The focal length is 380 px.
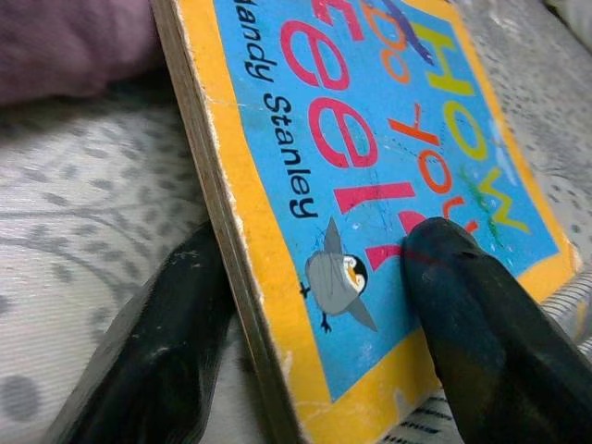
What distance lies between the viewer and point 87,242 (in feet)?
0.290

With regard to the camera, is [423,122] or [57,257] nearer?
[57,257]

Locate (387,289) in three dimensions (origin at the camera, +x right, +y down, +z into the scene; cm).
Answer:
(2.2, 1.7, 9.6)

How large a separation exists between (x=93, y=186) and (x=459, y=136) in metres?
0.141

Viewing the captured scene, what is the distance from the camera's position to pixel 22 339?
2.88 inches

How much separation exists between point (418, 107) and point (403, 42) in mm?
33

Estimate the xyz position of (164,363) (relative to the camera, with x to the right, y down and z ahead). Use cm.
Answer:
(-2.1, 2.2, 5.8)

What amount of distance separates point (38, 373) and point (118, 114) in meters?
0.070

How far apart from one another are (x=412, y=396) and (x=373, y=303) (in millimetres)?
23

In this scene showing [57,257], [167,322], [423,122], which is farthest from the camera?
[423,122]

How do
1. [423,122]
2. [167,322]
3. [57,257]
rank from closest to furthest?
[167,322] < [57,257] < [423,122]

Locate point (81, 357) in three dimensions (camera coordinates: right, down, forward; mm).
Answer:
(-44, 27, 75)

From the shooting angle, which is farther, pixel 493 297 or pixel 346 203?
pixel 346 203

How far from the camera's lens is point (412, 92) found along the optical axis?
0.151 m

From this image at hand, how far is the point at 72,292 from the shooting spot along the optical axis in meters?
0.081

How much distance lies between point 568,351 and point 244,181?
0.065 meters

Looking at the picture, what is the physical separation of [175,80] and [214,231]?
3.9cm

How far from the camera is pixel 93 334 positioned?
0.078 metres

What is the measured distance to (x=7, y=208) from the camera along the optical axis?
3.32 inches

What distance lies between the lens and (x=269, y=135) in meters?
0.093

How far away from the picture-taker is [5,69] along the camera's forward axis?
3.02 inches

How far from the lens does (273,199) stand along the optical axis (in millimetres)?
86

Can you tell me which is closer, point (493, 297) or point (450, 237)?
point (493, 297)
